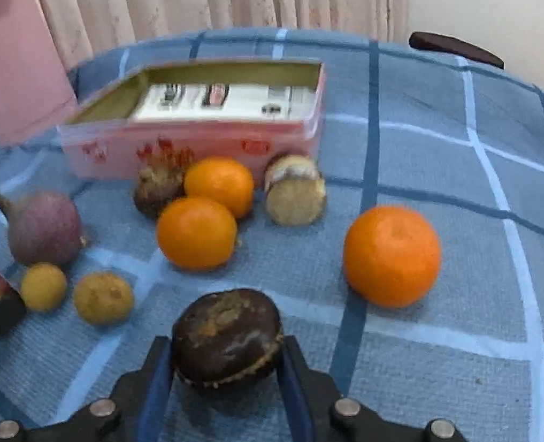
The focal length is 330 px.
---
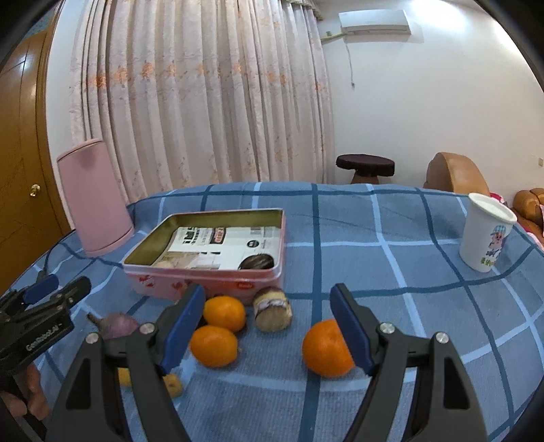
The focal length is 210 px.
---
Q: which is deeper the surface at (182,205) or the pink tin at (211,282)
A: The surface at (182,205) is the more distant one.
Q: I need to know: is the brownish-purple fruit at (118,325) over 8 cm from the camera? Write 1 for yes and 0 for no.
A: 1
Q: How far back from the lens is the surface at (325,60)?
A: Approximately 179.0 cm.
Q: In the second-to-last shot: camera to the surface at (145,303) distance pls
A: Maybe 14.9 cm.
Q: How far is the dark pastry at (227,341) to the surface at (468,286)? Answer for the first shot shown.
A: Straight line: 13.0 cm.
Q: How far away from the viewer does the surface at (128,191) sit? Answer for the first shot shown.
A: Close to 21.8 cm.
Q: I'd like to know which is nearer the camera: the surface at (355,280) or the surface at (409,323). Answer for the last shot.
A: The surface at (409,323) is closest.
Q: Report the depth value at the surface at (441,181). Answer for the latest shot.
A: It's 97.0 cm away.
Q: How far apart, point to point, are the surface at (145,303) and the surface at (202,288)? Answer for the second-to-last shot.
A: Approximately 3.0 cm.
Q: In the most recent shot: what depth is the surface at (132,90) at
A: About 71.6 cm.
